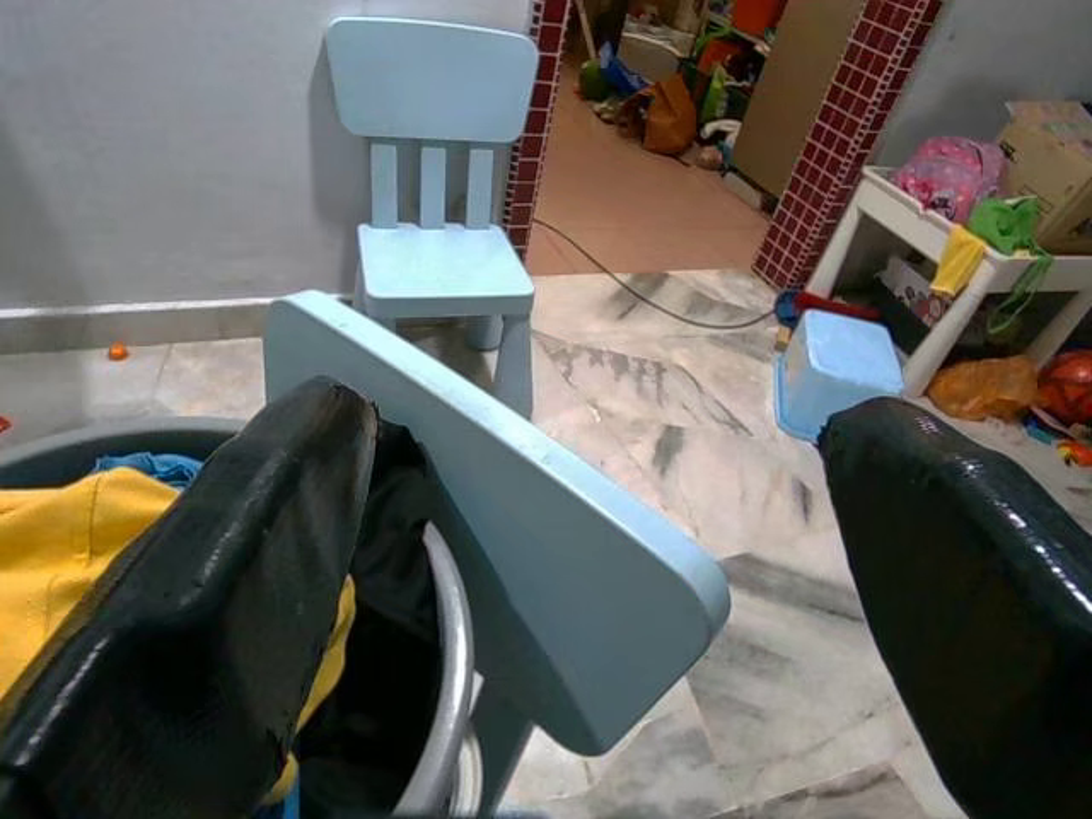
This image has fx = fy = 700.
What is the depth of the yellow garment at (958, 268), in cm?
144.3
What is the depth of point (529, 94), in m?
1.260
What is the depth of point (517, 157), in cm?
137.5
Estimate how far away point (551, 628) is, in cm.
42.7
